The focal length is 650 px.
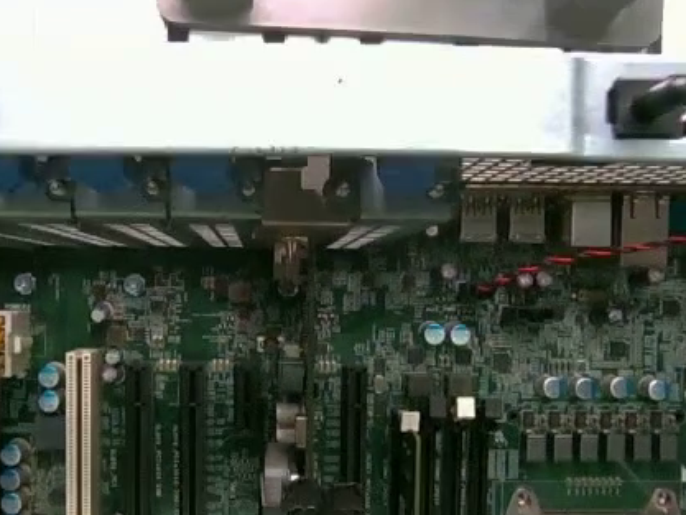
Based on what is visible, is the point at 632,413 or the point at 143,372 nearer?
the point at 143,372

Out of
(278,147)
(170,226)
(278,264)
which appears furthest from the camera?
(278,264)

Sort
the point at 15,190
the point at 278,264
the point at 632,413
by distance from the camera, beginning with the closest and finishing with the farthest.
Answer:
1. the point at 15,190
2. the point at 278,264
3. the point at 632,413

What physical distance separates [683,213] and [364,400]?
0.139m

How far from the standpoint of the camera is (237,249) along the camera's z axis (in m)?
0.246

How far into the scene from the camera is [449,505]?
24.8cm

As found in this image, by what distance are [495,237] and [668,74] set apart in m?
0.135

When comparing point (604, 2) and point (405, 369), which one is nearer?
point (405, 369)

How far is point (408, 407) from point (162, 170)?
0.492 ft

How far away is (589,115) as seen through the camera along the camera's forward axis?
0.349 ft

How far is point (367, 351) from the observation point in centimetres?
25.0

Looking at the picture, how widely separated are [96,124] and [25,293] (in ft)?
0.543

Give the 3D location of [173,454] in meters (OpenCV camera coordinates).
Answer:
(-0.065, 0.076, 0.238)

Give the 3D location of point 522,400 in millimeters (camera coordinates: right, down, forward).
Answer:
(69, 56, 256)

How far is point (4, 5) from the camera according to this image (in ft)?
0.845

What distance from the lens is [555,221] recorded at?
24.9cm

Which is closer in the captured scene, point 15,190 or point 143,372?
point 15,190

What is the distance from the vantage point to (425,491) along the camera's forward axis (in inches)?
9.67

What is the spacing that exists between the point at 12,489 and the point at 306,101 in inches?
8.08

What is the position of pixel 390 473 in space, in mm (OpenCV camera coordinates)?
(18, 83, 248)

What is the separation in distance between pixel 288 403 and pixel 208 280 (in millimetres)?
67

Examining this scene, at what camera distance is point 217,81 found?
0.323 ft

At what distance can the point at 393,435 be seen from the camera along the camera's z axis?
9.74 inches
